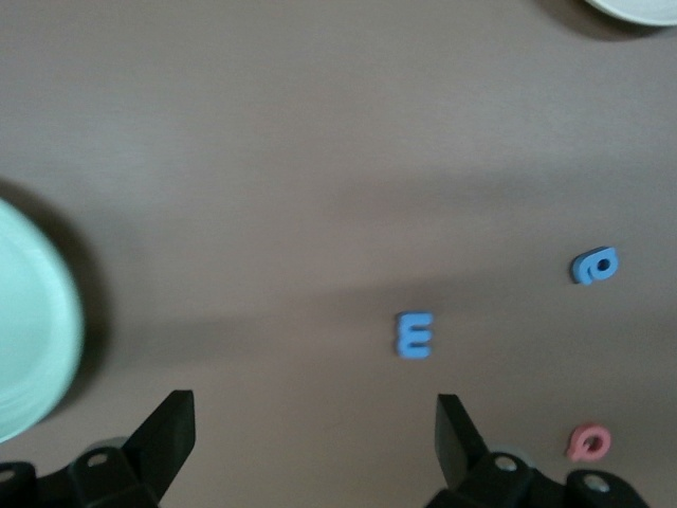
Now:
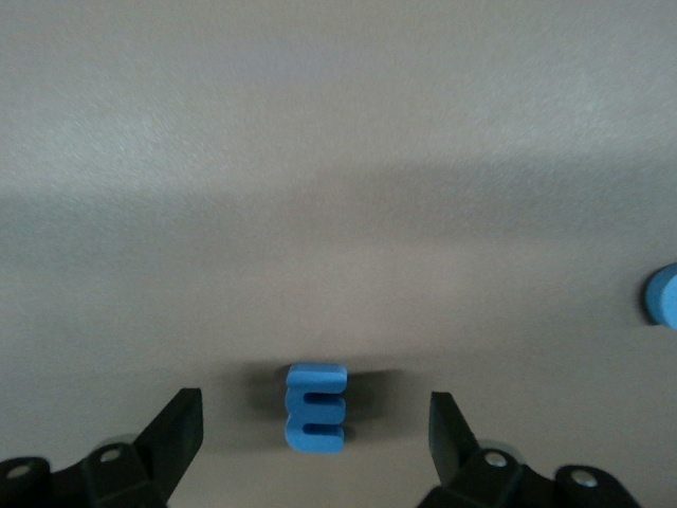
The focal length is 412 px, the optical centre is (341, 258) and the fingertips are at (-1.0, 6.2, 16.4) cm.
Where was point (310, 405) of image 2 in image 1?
[412, 332]
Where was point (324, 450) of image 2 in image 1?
[419, 355]
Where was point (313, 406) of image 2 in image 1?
[414, 333]
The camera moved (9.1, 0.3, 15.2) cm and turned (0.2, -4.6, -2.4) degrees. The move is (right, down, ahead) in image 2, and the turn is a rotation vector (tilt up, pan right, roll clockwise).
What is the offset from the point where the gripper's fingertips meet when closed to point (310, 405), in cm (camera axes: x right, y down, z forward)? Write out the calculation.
In image 1: (412, 332)
Lens distortion: small
Corrected for the turn = (412, 332) rotated by (-0.2, 4.6, 2.4) degrees = (443, 338)
Parallax in x = 443 - 310 = 133 px
Pixels from centre = 443 - 341 = 102 px
Depth = (focal length × move right - pixels from centre × move ahead) / parallax = (412 × 9.1 - 102 × 15.2) / 133 = (3749.2 - 1550.4) / 133 = 2198.8 / 133 = 16.5 cm
Right of the camera = (x - centre x) × depth / focal length = (310 - 341) × 16.5 / 412 = -1.2 cm
Down from the camera = (y - centre y) × depth / focal length = (405 - 258) × 16.5 / 412 = 5.9 cm
From the fingertips = (right, down, depth) - fingertips = (-1.2, 5.9, 16.5) - (-1.0, 6.2, 16.4) = (-0.2, -0.3, 0.1) cm
Would the fingertips close on that exact spot? yes
